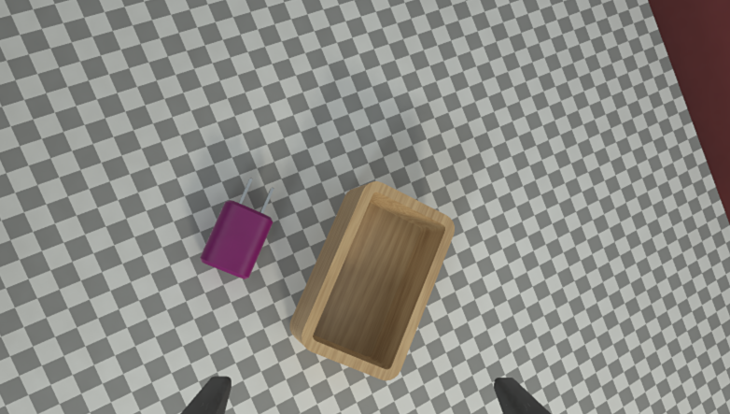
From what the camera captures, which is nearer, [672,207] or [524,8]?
[524,8]

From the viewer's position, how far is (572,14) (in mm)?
371

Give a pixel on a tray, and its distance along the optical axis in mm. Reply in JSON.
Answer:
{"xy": [372, 280], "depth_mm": 309}

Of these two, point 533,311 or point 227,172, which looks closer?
point 227,172

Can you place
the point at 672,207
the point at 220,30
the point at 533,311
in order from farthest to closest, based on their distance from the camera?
the point at 672,207
the point at 533,311
the point at 220,30

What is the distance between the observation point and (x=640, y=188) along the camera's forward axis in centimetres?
38.0

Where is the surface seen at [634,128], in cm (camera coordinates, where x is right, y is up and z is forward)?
(19.7, 5.7, 38.2)

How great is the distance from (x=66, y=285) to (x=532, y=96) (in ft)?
1.009

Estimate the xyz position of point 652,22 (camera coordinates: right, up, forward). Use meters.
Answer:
(0.216, 0.138, 0.394)

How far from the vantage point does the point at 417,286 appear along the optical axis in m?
0.289

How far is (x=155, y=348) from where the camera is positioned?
272 mm

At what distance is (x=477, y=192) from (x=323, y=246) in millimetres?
109

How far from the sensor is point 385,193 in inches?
10.99

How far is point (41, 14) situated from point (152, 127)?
79 millimetres

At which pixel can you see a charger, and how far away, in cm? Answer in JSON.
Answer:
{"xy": [237, 237], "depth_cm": 26.7}

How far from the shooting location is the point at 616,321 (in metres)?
0.366

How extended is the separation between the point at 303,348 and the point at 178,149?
13.3cm

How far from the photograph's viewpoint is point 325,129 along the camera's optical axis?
30.9cm

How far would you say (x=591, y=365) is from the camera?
14.04 inches
